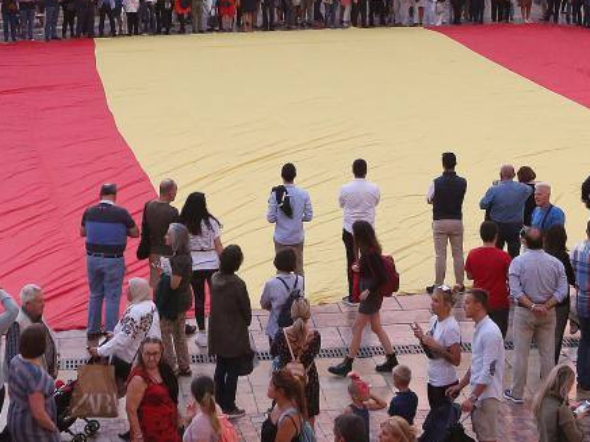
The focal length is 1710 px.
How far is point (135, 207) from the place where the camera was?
20074 mm

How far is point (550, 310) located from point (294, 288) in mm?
2071

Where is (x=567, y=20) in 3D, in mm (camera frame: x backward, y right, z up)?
(-34419, 5496, 4038)

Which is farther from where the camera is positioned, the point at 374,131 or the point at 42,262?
the point at 374,131

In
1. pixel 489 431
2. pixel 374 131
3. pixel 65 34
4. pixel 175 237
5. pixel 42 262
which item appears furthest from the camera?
pixel 65 34

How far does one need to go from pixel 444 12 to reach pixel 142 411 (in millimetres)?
25352

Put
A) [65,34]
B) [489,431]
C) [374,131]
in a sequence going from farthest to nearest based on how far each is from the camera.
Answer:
[65,34] → [374,131] → [489,431]

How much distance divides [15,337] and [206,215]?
9.70ft

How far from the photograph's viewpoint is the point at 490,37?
104 ft

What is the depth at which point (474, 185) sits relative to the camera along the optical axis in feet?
69.4

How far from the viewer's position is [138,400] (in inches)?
452

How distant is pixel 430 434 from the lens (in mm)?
11769

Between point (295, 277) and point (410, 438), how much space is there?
371 cm

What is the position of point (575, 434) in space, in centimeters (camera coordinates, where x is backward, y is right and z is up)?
(-1074, 177, -134)

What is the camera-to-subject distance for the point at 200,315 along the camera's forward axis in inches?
628

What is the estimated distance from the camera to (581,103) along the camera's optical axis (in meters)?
25.8

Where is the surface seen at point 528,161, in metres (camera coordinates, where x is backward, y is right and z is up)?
(-22.16, 3.03, 0.77)

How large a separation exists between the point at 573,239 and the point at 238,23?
53.0 feet

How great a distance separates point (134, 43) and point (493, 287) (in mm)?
18152

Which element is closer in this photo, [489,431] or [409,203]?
[489,431]

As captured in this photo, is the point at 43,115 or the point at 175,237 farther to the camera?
the point at 43,115

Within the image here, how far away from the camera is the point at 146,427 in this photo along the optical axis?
11.6 meters

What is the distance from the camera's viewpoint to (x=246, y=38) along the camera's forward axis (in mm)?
31955
